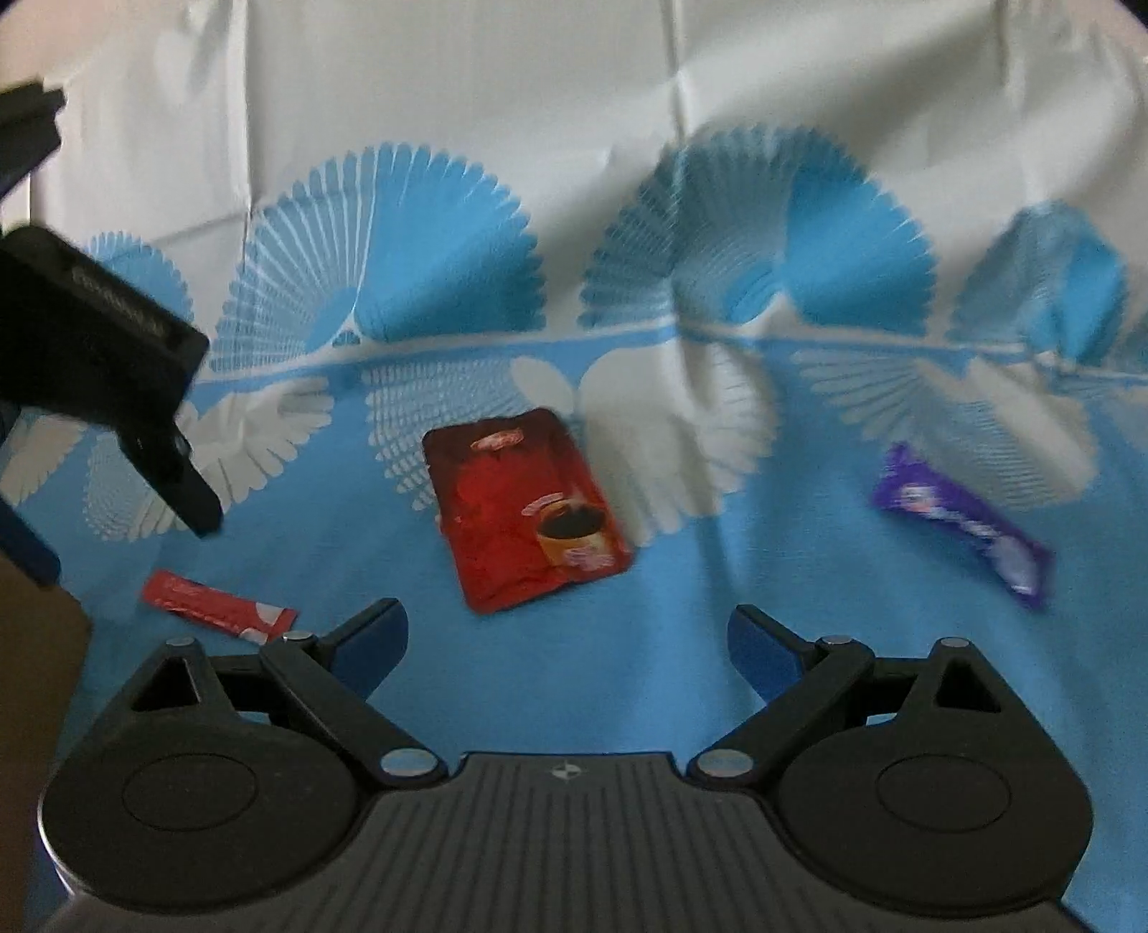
To switch this shot from landscape to portrait, suppose you rotate it a quarter turn to the right, clockwise. Would the red coffee sachet at (528,522) then sit above or below the purple sweet?
above

Moving the purple sweet away from the photo's centre by pulling: which side is the puller on, left or right?
right

